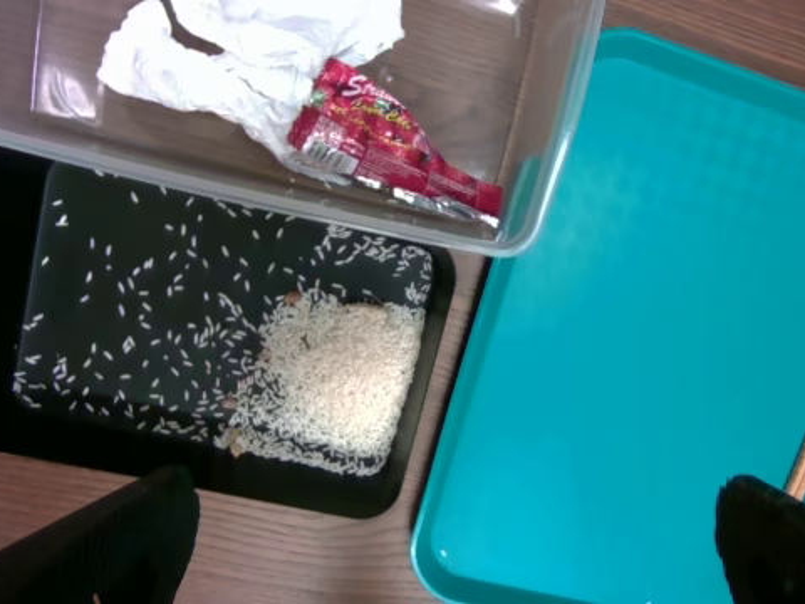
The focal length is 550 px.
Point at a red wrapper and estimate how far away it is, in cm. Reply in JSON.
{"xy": [359, 135], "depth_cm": 32.4}
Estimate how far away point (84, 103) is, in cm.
32.2
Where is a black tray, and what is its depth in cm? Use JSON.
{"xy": [57, 435], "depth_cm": 35.2}
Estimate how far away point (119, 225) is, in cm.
33.8
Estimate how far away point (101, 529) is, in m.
0.07
